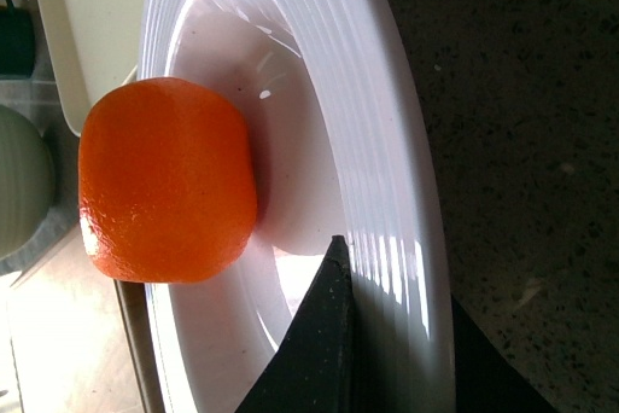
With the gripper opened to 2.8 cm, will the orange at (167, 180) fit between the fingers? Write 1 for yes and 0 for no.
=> 0
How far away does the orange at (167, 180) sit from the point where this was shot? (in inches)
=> 5.6 in
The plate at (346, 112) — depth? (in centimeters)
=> 7.6 cm
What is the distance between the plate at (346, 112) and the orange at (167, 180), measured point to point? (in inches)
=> 3.3 in
